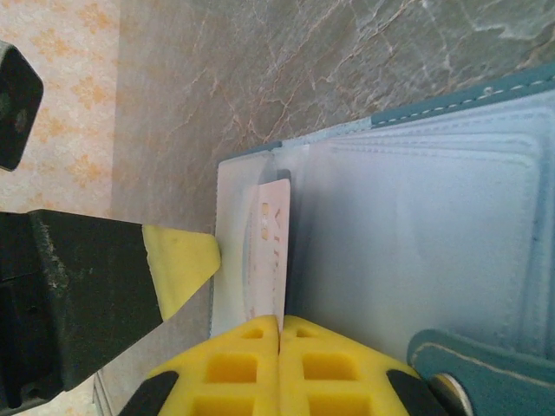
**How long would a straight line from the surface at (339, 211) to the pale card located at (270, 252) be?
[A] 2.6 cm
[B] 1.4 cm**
[A] 2.6 cm

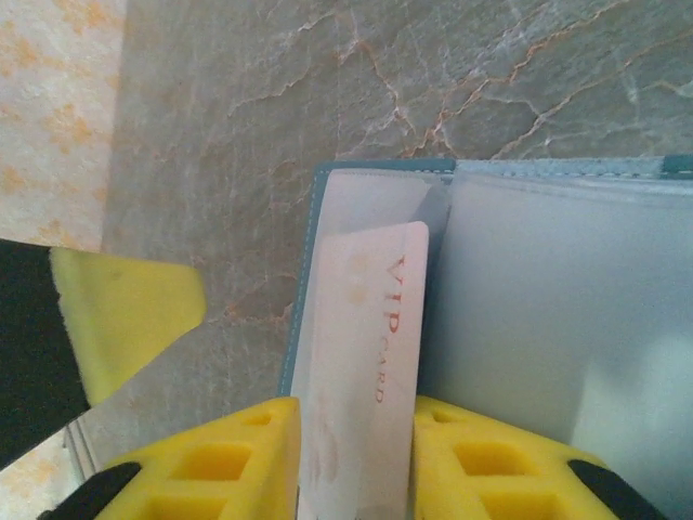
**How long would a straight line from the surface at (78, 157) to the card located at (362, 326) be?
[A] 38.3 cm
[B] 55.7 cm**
[B] 55.7 cm

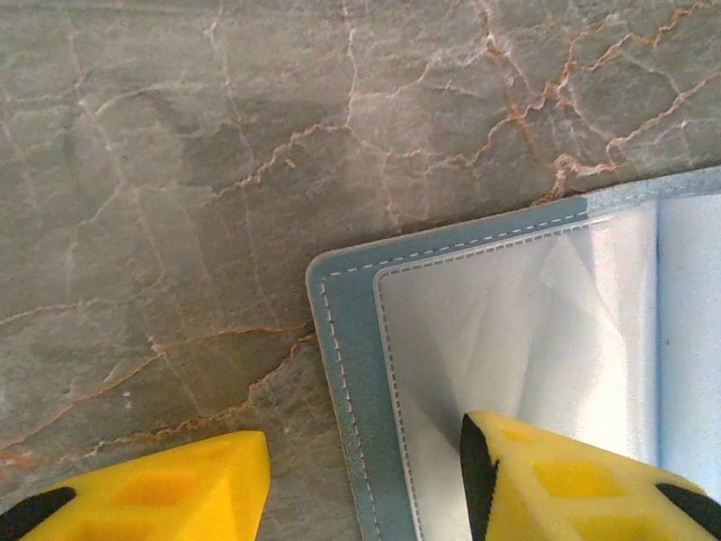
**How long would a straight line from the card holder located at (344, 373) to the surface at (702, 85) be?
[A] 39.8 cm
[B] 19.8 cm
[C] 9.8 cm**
[C] 9.8 cm

